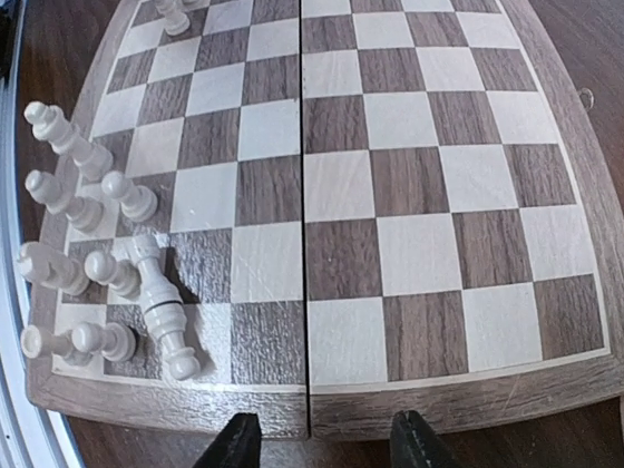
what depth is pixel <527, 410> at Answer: 11.1 cm
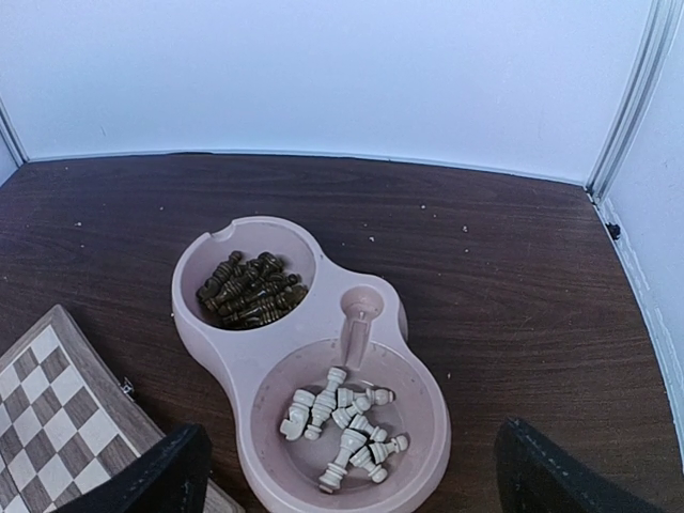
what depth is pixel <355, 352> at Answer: 27.6 cm
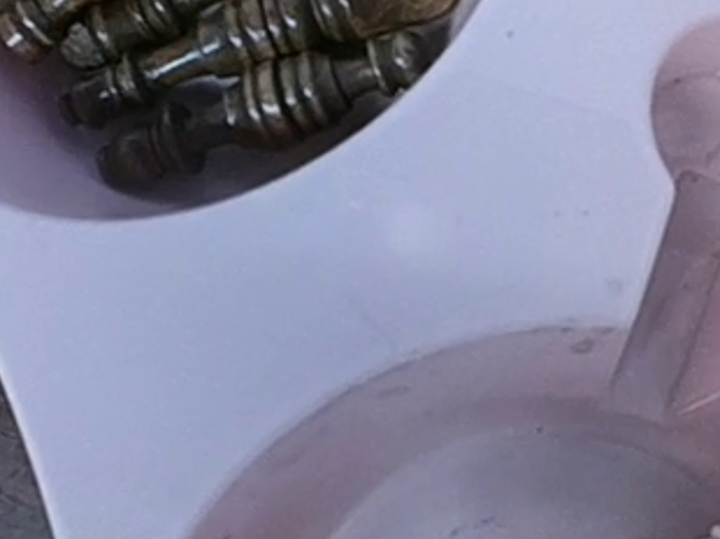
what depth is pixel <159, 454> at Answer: 10.4 cm
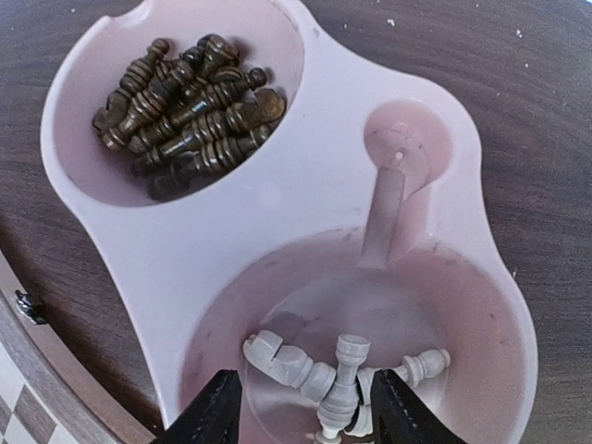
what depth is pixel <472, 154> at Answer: 10.1 cm
